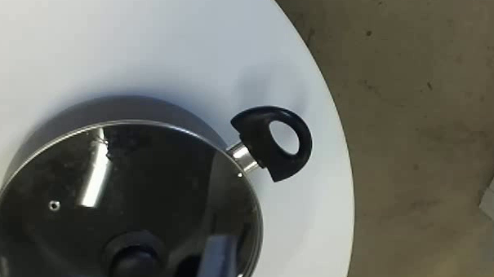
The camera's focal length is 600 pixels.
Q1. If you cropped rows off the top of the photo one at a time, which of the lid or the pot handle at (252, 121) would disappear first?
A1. the pot handle

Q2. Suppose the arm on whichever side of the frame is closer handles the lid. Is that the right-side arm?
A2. no

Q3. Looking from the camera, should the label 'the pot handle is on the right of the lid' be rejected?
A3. no

